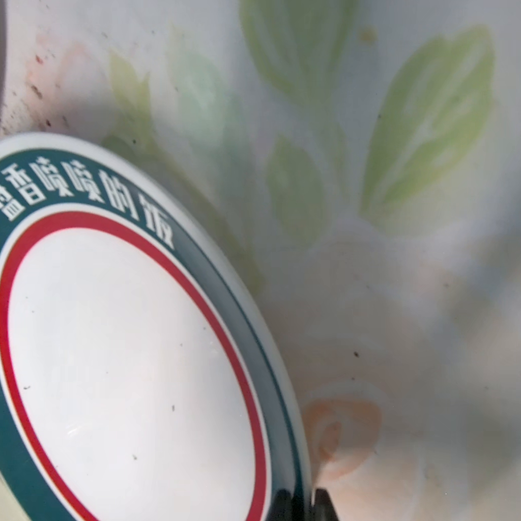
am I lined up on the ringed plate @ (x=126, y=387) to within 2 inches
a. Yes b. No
b.
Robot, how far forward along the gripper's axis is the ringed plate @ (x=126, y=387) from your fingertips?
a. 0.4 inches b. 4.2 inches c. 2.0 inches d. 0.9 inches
c.
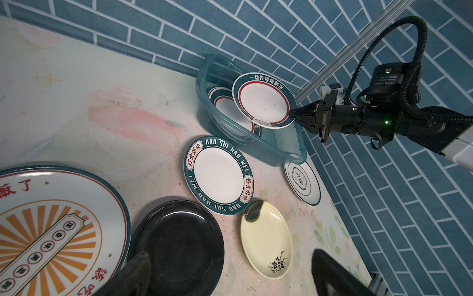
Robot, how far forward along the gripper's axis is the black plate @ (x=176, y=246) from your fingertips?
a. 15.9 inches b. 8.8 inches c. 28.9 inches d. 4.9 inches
d.
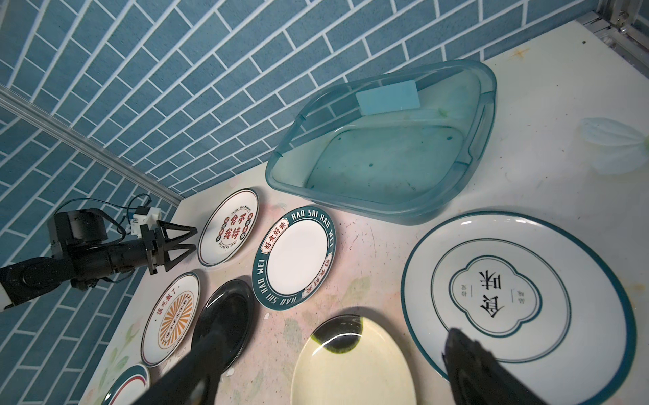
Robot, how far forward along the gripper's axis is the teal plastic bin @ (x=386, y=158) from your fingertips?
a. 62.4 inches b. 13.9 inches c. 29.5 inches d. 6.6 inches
b.
